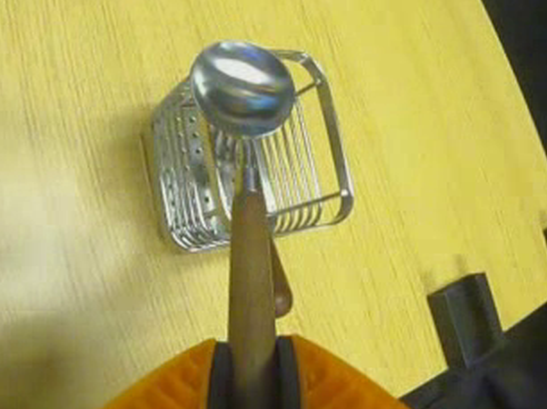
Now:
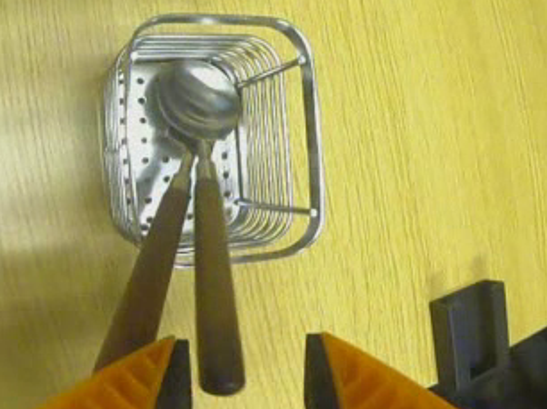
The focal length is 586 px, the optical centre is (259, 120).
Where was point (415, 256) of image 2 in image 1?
[408, 257]
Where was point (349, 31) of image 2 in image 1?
[328, 78]
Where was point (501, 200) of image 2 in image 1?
[469, 209]
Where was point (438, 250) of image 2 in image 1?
[426, 252]
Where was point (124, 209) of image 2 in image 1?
[173, 230]
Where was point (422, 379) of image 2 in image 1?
[436, 365]
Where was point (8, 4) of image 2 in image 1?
[57, 62]
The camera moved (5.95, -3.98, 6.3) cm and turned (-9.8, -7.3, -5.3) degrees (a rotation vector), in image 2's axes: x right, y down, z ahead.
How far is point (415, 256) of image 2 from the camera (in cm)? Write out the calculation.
Same point in image 1: (408, 257)
Lens distortion: too large to triangulate
Depth ~ 36.2 cm
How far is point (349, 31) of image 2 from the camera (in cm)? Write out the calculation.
Same point in image 1: (328, 78)
Lens distortion: too large to triangulate
Depth ~ 36.8 cm
